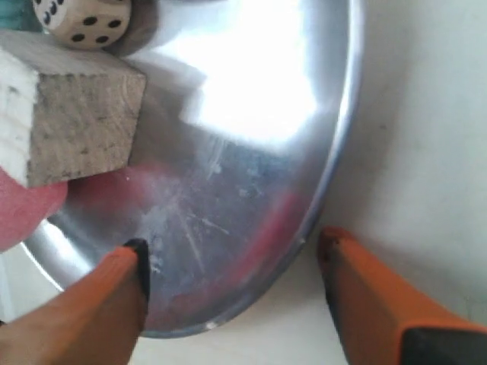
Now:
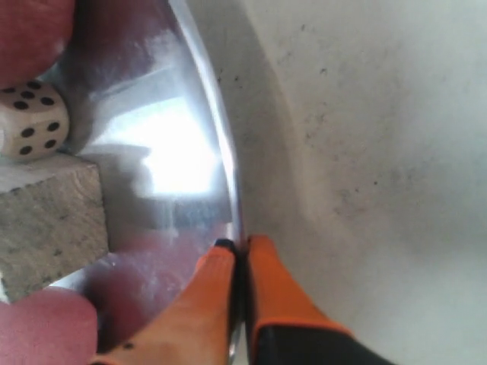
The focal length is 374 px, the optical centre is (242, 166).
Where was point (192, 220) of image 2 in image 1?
moved
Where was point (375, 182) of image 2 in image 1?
out of view
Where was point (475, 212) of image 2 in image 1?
out of view
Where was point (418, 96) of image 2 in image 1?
out of view
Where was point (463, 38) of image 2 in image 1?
out of view
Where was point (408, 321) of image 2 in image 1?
[477, 91]
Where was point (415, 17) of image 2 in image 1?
out of view
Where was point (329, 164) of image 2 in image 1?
out of view
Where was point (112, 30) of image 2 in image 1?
out of view
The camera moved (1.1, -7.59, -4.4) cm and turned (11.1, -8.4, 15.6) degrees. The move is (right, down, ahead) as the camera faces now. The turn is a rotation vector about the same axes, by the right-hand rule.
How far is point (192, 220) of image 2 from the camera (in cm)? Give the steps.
Match in image 1: it moved, so can't triangulate
Estimated depth ≈ 14.6 cm
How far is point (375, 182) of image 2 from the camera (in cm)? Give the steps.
Match in image 1: out of view, so can't triangulate
Estimated depth ≈ 13.9 cm
